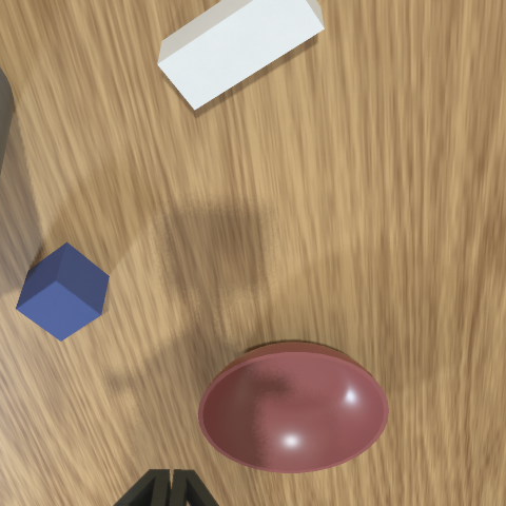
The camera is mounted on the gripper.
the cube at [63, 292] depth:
0.412 meters
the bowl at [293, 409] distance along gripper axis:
0.264 meters
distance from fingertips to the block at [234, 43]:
0.240 meters
